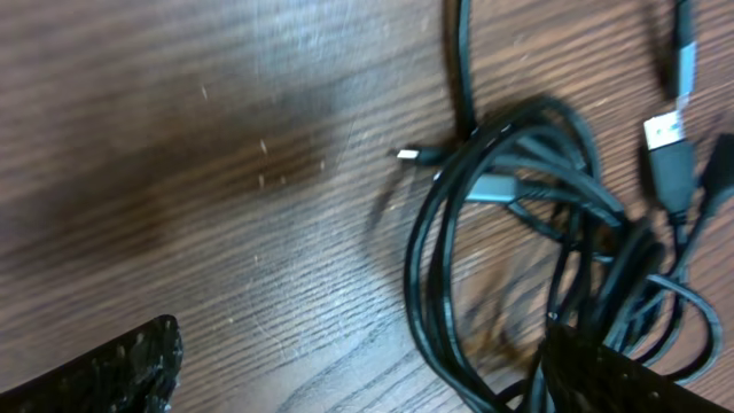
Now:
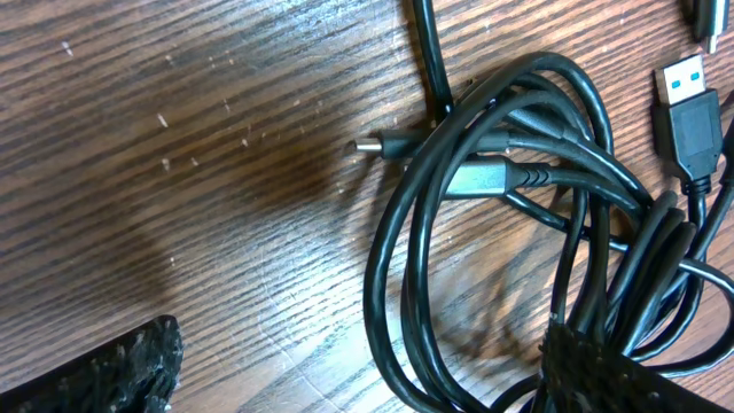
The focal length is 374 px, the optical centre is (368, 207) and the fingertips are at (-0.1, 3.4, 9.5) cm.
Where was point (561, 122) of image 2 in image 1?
[558, 151]
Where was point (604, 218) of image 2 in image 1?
[594, 235]
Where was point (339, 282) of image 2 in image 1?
[384, 284]
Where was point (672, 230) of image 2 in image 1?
[648, 247]
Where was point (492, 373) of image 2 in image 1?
[494, 369]
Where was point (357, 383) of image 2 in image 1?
[392, 376]
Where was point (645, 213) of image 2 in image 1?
[626, 232]
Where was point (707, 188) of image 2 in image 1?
[684, 220]
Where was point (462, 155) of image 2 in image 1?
[483, 167]
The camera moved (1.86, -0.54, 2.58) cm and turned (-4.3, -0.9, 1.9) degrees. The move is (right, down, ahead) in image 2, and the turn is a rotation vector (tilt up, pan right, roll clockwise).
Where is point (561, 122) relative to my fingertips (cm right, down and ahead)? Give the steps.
In image 1: (558, 151)
Lens distortion: small
Corrected for the turn = (558, 151) rotated by (4.3, 0.9, -1.9) degrees = (566, 115)
Disparity in y = 115 - 122 = -7 px, too small to triangulate
Depth ≈ 10.7 cm
Right of the camera = (x - centre x) × depth / focal length = (561 - 368) × 10.7 / 374 = 5.5 cm
Down from the camera = (y - centre y) × depth / focal length = (122 - 207) × 10.7 / 374 = -2.4 cm
From the fingertips = (right, down, depth) - fingertips = (5.5, -2.4, 10.7) - (-0.1, 3.4, 9.5) = (5.6, -5.8, 1.2) cm
Would closing now pinch that exact spot? no
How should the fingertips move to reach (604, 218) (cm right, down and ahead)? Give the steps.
In image 1: (594, 235)
Lens distortion: small, but the point shifts too little to triangulate reliably
Depth ≈ 11.9 cm
Right of the camera = (x - centre x) × depth / focal length = (604 - 368) × 11.9 / 374 = 7.5 cm
Down from the camera = (y - centre y) × depth / focal length = (218 - 207) × 11.9 / 374 = 0.4 cm
From the fingertips = (right, down, depth) - fingertips = (7.5, 0.4, 11.9) - (-0.1, 3.4, 9.5) = (7.6, -3.0, 2.4) cm
Would closing now pinch that exact spot? no
